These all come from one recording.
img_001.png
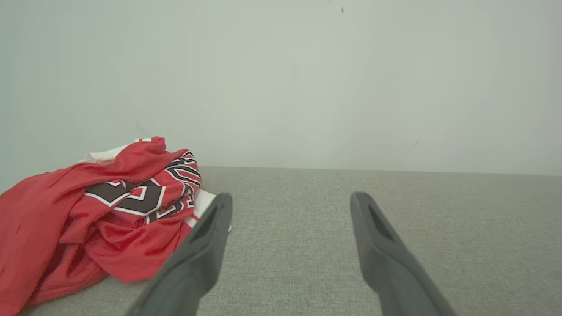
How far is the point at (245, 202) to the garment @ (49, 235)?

Somewhere around 20.2 centimeters.

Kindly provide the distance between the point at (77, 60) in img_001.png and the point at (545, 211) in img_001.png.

That's roughly 81.4 centimeters.

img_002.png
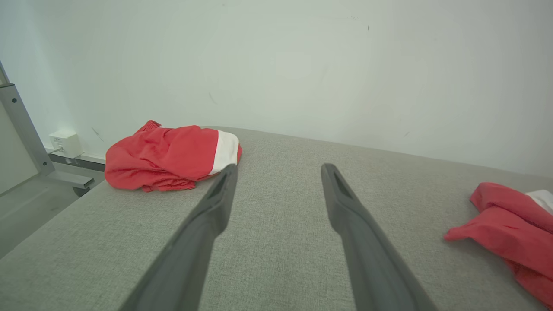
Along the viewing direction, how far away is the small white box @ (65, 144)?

The depth is 73.5 centimeters.

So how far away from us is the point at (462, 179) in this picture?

Maybe 36.5 centimeters.

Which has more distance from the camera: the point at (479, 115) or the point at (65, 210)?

The point at (479, 115) is further.

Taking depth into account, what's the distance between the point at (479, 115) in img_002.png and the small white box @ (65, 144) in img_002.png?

My estimate is 134.4 centimeters.

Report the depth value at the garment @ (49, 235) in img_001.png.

It's roughly 23.0 centimeters from the lens.

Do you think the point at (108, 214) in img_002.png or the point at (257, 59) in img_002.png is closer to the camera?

The point at (108, 214) in img_002.png sits closer.

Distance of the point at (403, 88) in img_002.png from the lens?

Roughly 54.0 centimeters from the viewpoint.

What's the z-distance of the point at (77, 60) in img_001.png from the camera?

59.6 centimeters, roughly.

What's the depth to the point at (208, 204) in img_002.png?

About 8.2 centimeters from the camera.

